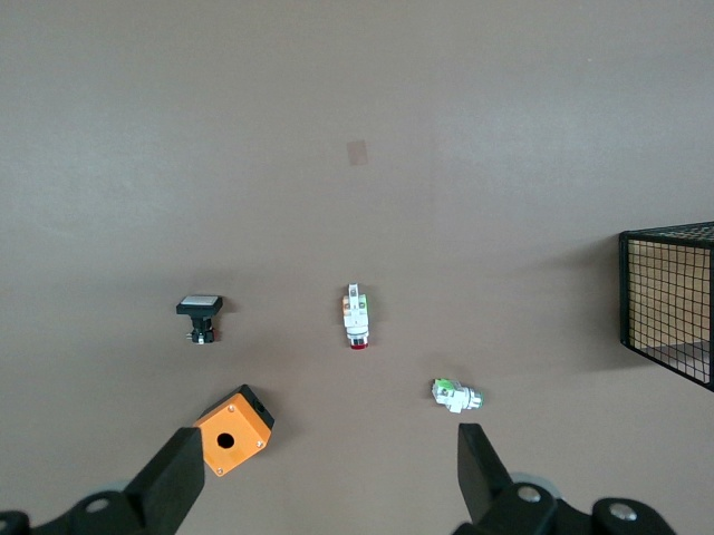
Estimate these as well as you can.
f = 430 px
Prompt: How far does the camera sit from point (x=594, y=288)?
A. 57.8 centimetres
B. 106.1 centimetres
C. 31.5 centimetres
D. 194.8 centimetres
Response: A

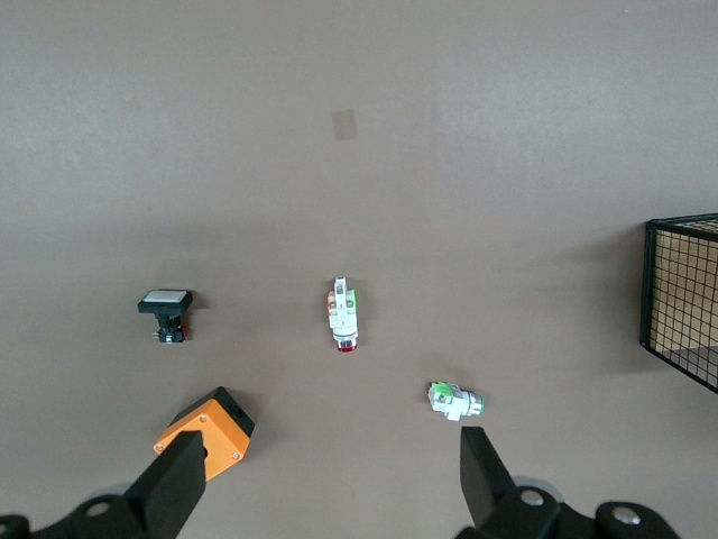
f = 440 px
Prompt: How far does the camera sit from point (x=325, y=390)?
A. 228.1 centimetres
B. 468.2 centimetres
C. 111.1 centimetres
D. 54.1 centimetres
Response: D

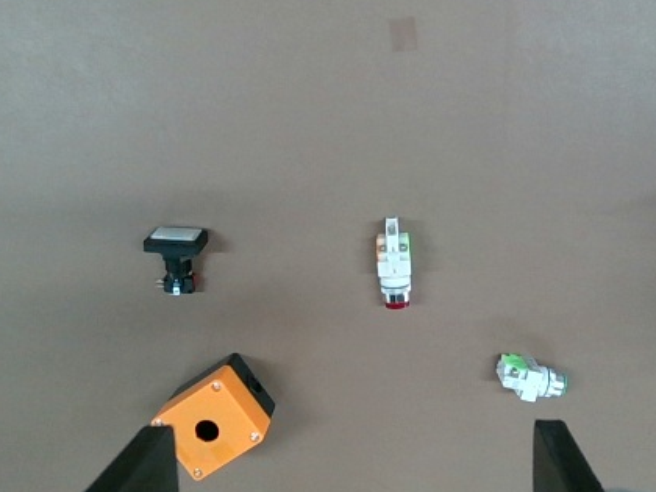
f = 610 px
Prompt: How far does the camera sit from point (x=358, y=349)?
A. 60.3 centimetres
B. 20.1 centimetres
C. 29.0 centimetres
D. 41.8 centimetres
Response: A

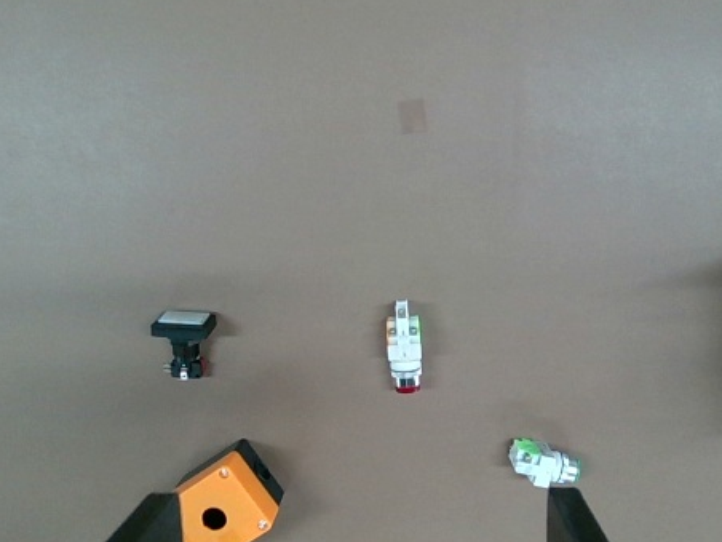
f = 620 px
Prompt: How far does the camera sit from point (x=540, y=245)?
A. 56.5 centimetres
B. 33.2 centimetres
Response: A

